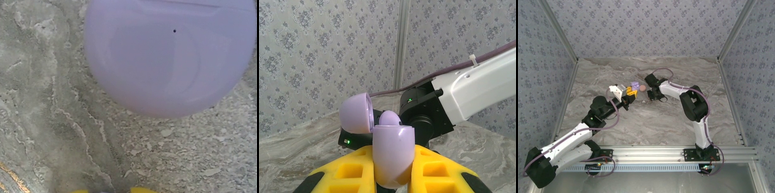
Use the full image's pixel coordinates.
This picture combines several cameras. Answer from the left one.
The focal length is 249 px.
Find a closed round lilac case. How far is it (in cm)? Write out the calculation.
Location: (172, 33)
Edges: (84, 35), (255, 35)
Apparent size = 255 - 84 = 171 px
Actual size ≈ 4.7 cm
Distance from the camera = focal length * actual size / apparent size = 249 * 4.7 / 171 = 6.8 cm
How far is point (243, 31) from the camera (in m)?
0.07
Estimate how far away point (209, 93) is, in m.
0.07
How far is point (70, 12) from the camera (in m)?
0.08
